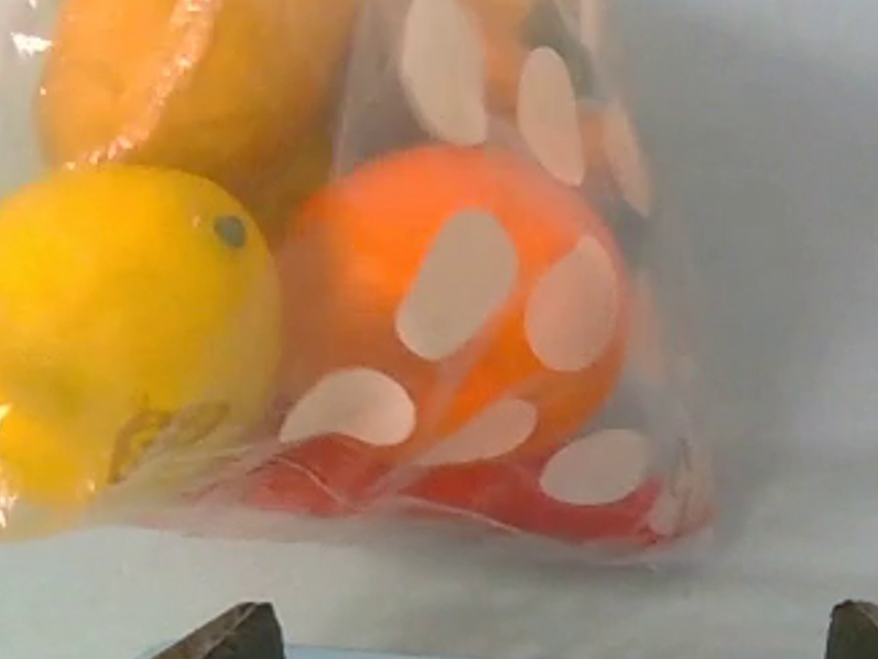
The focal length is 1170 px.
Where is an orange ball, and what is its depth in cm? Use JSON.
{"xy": [449, 257], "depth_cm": 21.9}
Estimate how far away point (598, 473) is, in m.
0.281
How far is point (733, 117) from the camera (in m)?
0.398
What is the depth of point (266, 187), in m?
0.210
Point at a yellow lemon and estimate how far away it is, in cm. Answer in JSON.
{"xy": [98, 338], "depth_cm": 18.8}
